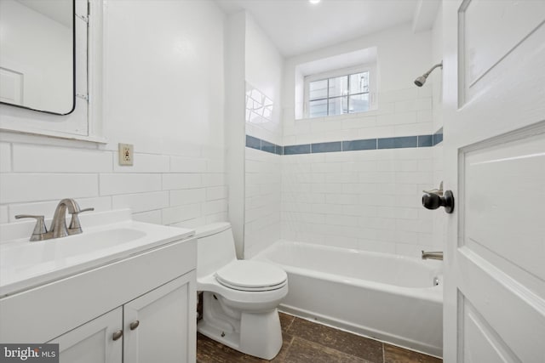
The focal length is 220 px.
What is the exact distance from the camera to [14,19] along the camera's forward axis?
829 mm

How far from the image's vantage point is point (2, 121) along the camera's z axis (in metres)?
0.79

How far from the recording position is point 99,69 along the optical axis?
1.06 m

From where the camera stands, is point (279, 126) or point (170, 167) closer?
point (170, 167)

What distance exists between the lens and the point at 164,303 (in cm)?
83

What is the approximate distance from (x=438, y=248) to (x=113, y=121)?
2411 mm

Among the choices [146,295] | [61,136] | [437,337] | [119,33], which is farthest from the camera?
[437,337]

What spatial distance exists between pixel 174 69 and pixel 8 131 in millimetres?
924

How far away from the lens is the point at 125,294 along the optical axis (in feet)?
2.24

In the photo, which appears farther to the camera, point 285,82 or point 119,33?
point 285,82

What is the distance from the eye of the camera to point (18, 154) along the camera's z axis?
82 centimetres

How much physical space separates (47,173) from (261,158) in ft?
4.90

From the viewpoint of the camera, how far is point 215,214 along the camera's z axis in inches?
71.6

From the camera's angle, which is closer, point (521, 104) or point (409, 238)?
point (521, 104)

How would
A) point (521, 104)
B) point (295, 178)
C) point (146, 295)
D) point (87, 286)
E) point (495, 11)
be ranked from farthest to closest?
point (295, 178), point (146, 295), point (87, 286), point (495, 11), point (521, 104)

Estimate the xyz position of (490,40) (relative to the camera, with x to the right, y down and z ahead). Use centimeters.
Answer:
(43, -28, 44)

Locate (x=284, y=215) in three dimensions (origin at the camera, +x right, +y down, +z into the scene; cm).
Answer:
(14, 40, 257)

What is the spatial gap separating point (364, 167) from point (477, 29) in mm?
1795

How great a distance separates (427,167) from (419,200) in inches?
12.0

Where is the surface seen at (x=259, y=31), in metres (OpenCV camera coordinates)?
(-0.12, -1.40, 2.07)

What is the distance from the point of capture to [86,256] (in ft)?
2.07

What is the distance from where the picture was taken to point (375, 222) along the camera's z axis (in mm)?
2174

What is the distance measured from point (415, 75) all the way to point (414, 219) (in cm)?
133
